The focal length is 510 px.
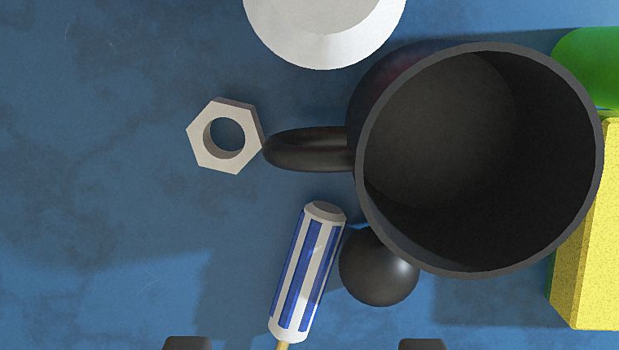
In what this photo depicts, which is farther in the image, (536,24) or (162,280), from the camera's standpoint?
(162,280)

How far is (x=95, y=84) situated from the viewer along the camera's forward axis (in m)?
0.25

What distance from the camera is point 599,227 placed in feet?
0.77

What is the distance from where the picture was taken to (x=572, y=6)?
24.0cm

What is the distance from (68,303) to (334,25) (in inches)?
9.39

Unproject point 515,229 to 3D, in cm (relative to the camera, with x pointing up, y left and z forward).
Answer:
(-2.2, -8.4, 21.2)

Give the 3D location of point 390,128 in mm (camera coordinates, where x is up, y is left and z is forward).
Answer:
(23, -40, 252)

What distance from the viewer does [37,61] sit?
0.822 ft

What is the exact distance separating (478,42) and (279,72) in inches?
4.18

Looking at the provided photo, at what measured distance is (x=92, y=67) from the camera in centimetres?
25.1

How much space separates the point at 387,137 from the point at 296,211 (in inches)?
2.38

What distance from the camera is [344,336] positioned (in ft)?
0.94

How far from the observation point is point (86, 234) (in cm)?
27.4

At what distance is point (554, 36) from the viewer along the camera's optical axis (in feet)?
0.80

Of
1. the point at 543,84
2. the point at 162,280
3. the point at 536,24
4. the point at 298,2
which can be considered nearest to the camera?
the point at 298,2

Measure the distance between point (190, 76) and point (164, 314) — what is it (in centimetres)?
13.3

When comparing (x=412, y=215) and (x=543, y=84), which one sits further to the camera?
(x=412, y=215)

